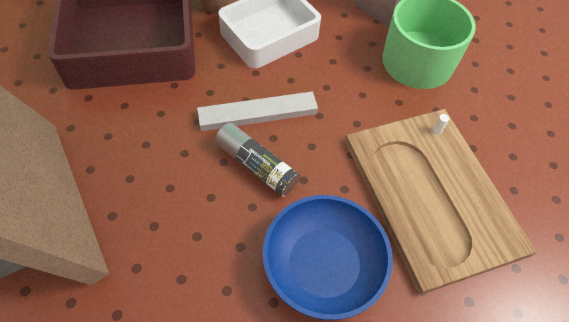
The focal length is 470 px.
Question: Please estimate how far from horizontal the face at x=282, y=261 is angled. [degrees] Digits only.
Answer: 33

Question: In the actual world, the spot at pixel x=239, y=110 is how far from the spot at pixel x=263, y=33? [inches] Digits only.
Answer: 3.8

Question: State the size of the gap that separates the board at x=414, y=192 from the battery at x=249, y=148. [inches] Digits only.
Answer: 1.9

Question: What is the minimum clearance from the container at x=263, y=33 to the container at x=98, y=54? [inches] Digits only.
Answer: 1.0

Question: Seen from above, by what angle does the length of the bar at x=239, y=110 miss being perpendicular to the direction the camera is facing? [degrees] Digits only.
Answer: 12

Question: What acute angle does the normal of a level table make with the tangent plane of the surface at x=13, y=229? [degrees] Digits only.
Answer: 16

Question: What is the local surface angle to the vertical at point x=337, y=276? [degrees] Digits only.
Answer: 90

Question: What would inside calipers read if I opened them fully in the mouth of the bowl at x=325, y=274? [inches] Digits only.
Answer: 3.1

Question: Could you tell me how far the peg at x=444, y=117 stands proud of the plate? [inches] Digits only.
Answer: 0.7

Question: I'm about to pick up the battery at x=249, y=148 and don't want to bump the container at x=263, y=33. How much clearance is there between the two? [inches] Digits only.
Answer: 2.9

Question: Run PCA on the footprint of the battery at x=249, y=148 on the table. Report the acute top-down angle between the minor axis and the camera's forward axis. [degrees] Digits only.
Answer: 41

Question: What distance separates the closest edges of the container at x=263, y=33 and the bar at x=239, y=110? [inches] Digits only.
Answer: 1.6

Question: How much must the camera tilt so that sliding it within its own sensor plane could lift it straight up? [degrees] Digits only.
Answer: 58

